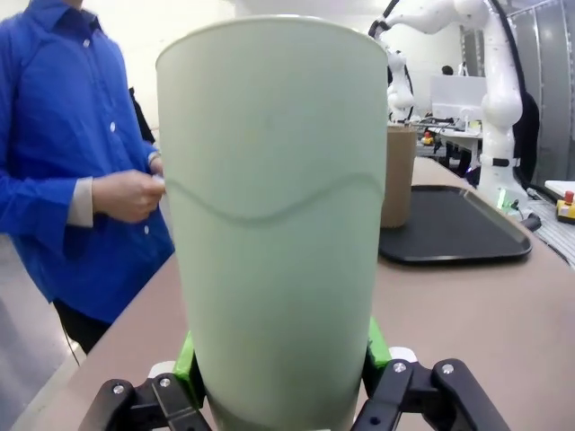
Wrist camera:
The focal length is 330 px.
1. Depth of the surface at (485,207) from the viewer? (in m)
approximately 0.541 m
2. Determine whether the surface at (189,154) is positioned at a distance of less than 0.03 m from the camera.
no
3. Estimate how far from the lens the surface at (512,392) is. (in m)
approximately 0.190 m
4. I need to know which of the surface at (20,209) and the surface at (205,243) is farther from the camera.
the surface at (20,209)
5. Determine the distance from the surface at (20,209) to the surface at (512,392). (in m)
approximately 0.612 m
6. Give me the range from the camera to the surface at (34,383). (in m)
approximately 1.108 m
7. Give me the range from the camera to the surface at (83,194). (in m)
approximately 0.426 m
